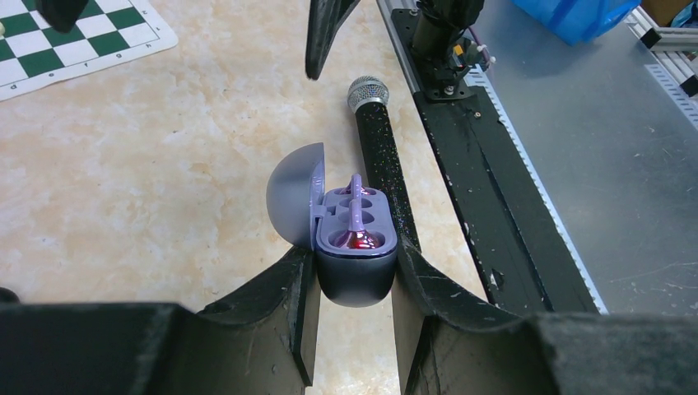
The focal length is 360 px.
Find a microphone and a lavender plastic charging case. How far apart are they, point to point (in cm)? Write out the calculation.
Microphone: at (367, 100), depth: about 41.9 cm
Lavender plastic charging case: at (309, 211), depth: about 11.0 cm
Difference in the image plane: about 12.2 cm
Depth difference = 41.9 - 11.0 = 30.9 cm
Distance = sqrt(difference in the image plane^2 + depth difference^2) = sqrt(12.2^2 + 30.9^2) = 33.2 cm
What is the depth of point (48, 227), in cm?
32.3
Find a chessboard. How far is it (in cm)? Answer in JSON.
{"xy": [119, 32], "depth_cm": 45.4}
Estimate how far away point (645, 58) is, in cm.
65.1
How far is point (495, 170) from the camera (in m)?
0.45
